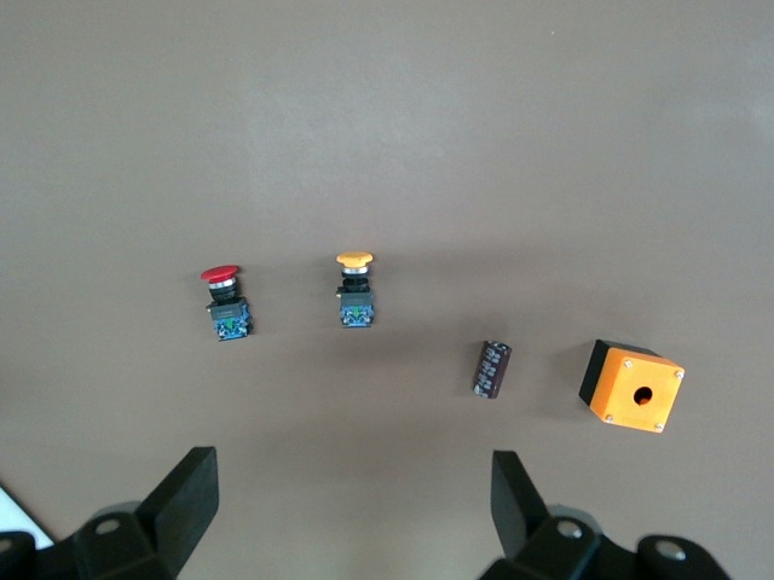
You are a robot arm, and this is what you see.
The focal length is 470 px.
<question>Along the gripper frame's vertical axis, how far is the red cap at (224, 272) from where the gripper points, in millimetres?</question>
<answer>up by 41 mm</answer>
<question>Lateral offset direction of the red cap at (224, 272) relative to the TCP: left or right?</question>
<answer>left</answer>
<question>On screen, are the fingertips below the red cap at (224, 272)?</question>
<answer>yes</answer>
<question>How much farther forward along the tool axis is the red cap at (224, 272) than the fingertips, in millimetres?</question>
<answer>about 346 mm</answer>
